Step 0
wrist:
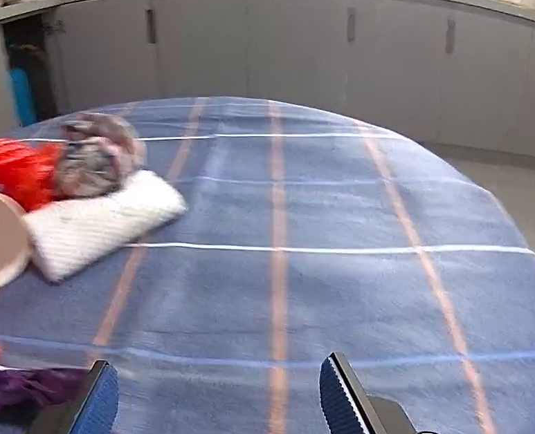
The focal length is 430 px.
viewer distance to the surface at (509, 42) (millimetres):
1564
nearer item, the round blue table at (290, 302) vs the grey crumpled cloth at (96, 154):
round blue table
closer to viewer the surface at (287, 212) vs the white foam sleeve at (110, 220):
white foam sleeve at (110, 220)
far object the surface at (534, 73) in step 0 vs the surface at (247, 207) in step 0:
surface at (534, 73) in step 0
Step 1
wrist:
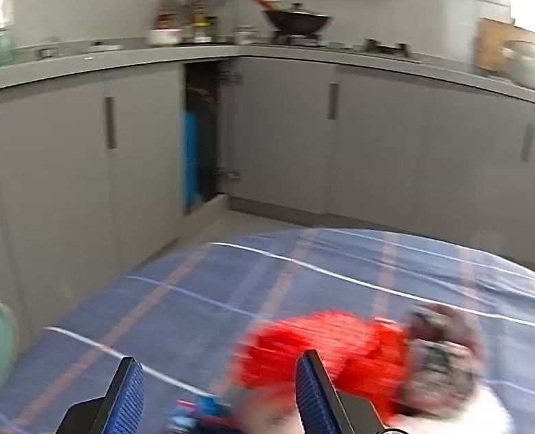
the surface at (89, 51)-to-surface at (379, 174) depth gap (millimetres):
539
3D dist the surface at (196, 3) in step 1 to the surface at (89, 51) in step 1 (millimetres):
1202
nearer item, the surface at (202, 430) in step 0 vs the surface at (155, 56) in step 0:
surface at (202, 430) in step 0
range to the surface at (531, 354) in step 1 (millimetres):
310
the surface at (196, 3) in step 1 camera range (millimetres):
2182
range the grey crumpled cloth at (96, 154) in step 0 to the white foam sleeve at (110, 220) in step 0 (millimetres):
47
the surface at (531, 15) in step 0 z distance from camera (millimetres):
1480
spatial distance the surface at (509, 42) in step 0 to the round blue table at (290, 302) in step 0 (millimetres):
1908
